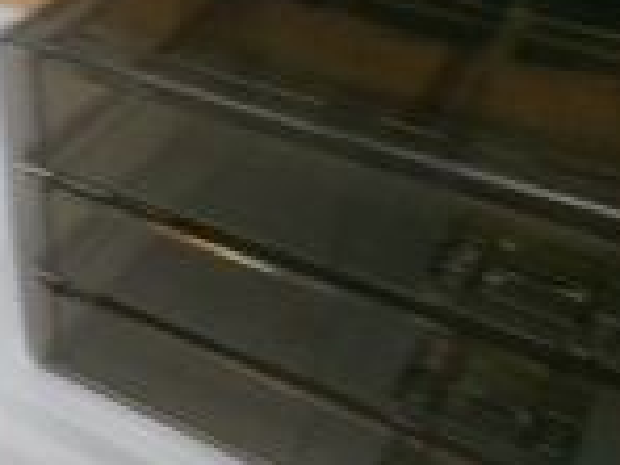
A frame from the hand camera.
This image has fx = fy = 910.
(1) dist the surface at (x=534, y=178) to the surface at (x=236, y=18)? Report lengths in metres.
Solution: 0.141
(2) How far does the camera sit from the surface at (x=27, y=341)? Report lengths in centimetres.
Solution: 25.6
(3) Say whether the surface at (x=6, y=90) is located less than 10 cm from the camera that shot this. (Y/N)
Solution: N
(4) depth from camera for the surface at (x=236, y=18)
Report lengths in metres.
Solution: 0.282
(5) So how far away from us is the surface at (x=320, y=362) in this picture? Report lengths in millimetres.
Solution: 204
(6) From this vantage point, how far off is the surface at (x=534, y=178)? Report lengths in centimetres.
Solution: 16.7
